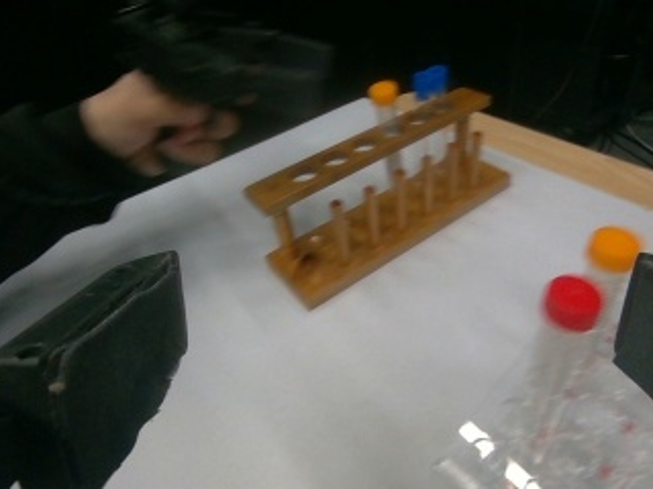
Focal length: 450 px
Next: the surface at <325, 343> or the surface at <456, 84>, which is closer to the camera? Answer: Between the surface at <325, 343> and the surface at <456, 84>, the one closer to the camera is the surface at <325, 343>.
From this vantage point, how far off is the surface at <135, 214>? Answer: From the lens, the surface at <135, 214> is about 490 millimeters away.
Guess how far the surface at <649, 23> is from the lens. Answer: The distance from the camera to the surface at <649, 23> is 1235 millimeters.
